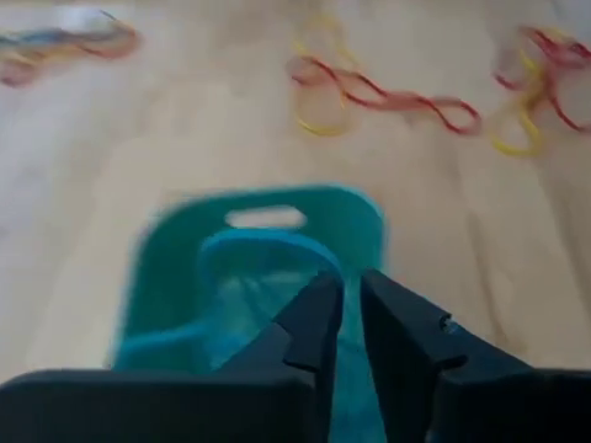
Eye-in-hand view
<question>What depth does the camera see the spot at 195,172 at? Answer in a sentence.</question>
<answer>I'd say 26.7cm.</answer>
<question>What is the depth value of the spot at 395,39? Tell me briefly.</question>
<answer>Roughly 33.1cm from the viewpoint.</answer>
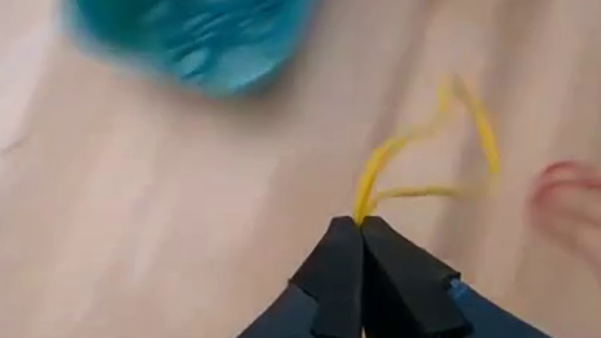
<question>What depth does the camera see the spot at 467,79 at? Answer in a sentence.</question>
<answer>I'd say 27.8cm.</answer>
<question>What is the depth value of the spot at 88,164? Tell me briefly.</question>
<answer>Roughly 27.4cm from the viewpoint.</answer>
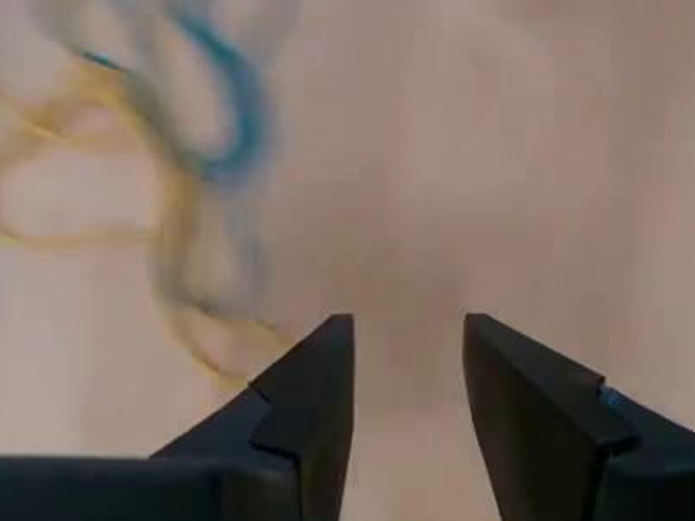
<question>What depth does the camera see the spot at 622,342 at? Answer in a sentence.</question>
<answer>I'd say 20.4cm.</answer>
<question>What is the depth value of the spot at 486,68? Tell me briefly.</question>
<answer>Roughly 19.2cm from the viewpoint.</answer>
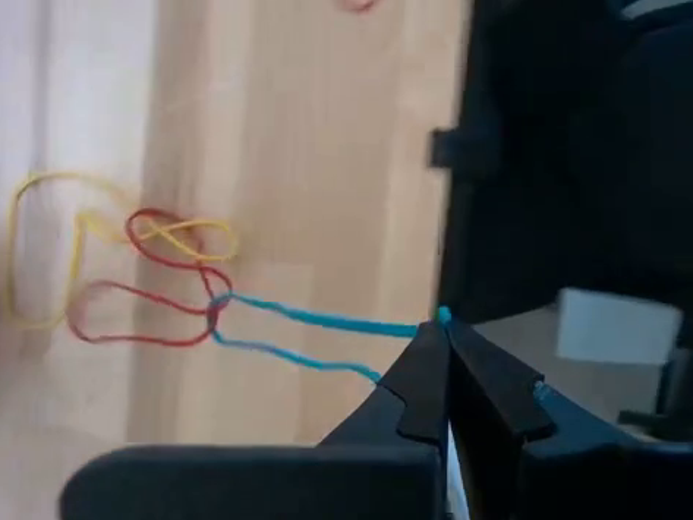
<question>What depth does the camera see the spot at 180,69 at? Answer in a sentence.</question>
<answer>I'd say 26.0cm.</answer>
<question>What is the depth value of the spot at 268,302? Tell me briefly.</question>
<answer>Roughly 29.0cm from the viewpoint.</answer>
